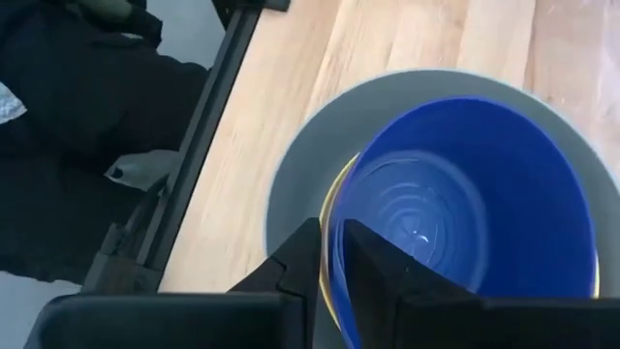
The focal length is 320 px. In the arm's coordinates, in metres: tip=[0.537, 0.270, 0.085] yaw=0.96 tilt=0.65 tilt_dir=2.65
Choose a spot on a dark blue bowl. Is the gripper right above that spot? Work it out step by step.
Dark blue bowl: at (465, 205)
Spot straight below the gripper: (336, 247)
Error right in the picture ≈ 0.060 m
Error up in the picture ≈ 0.016 m
Picture right, in the arm's axes = (cos(yaw), sin(yaw)) = (cos(0.96), sin(0.96)) = (0.574, 0.819)
Picture up, in the arm's axes = (-sin(yaw), cos(yaw)) = (-0.819, 0.574)
Move = error right * picture right + error up * picture up = 0.060 * (0.574, 0.819) + 0.016 * (-0.819, 0.574) = (0.021, 0.058) m
Target = tip + move = (0.537, 0.270) + (0.021, 0.058) = (0.558, 0.328) m
Distance to move = sqrt(0.021^2 + 0.058^2) = 0.062 m
Lined up (within 0.02 m)? 0.062 >= 0.02, so no
